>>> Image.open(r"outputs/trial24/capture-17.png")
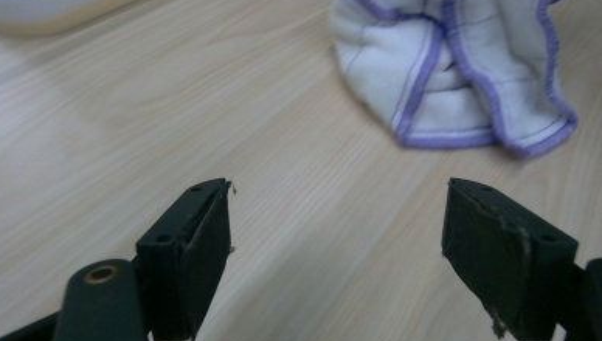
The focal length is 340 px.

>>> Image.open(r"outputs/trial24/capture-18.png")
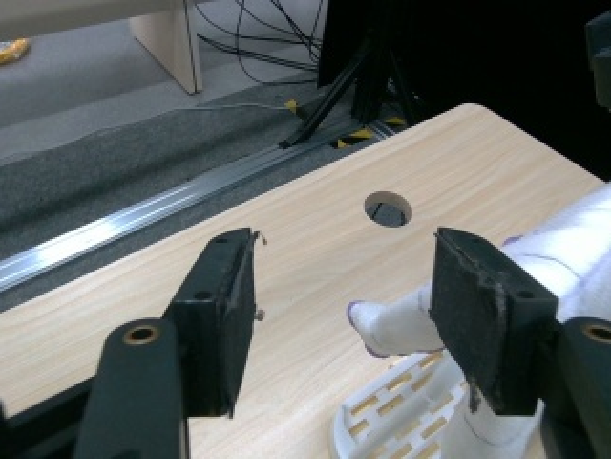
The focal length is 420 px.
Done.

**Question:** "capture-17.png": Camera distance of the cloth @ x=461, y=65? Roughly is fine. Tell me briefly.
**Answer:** I'd estimate 178 mm.

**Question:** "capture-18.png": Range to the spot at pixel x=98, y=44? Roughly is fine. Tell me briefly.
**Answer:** Approximately 1779 mm.

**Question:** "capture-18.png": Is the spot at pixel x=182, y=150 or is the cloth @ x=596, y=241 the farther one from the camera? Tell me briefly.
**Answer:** Looks like the spot at pixel x=182, y=150.

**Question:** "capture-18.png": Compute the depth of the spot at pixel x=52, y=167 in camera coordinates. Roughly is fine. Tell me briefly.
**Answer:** About 1288 mm.

